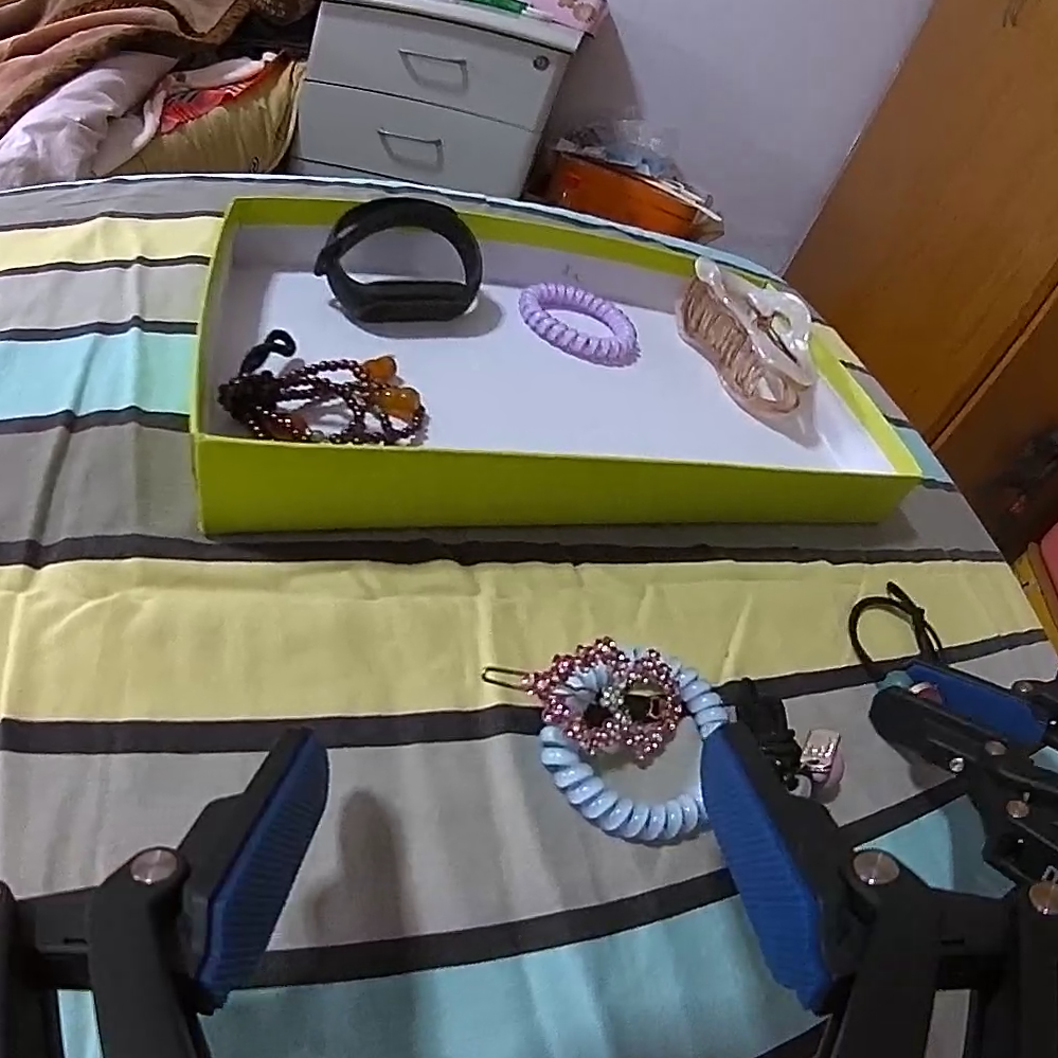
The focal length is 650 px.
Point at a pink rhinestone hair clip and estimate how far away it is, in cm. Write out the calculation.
Pixel: (612, 697)
Edge pixels: (559, 729), (619, 645)
Size in pixels = √((619 − 559)² + (729 − 645)²) = 103 px
Actual size ≈ 2.5 cm
Distance = focal length × actual size ÷ size in pixels = 650 × 2.5 ÷ 103 = 15.8 cm
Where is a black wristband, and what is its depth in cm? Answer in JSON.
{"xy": [382, 301], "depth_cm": 22.2}
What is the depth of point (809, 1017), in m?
0.124
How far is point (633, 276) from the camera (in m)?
0.299
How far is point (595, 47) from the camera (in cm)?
102.1
